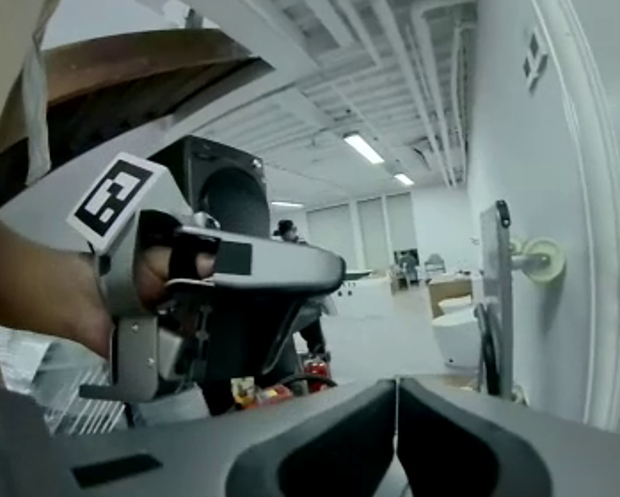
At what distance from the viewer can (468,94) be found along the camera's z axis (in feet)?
6.771

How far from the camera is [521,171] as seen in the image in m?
0.843

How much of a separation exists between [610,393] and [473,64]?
2110mm

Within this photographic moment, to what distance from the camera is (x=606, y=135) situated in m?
0.246

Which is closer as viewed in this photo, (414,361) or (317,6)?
(317,6)

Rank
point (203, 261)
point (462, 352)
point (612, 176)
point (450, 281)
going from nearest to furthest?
point (203, 261), point (612, 176), point (462, 352), point (450, 281)

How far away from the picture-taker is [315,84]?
6.506 feet

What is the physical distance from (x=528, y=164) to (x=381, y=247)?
3993 mm

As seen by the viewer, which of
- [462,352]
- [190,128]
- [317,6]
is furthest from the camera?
[190,128]

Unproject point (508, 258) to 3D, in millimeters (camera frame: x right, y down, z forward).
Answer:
(484, 25, 539)

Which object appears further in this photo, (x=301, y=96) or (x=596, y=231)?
(x=301, y=96)

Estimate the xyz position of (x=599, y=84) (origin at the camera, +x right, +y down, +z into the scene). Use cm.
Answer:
(45.1, -28.9, 23.2)

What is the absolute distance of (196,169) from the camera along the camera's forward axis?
4.575ft

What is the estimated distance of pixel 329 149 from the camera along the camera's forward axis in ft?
12.003

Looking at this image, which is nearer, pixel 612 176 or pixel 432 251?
pixel 612 176

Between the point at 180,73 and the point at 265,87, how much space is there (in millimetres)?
652

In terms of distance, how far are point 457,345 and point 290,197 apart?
12.621ft

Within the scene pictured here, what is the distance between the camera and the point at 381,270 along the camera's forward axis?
4739mm

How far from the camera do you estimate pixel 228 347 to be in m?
0.188

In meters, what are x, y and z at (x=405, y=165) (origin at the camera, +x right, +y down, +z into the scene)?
(1.412, -1.286, 3.817)

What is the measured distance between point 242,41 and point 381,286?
3.907 meters

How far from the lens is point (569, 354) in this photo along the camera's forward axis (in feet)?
1.580

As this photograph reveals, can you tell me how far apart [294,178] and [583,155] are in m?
4.201
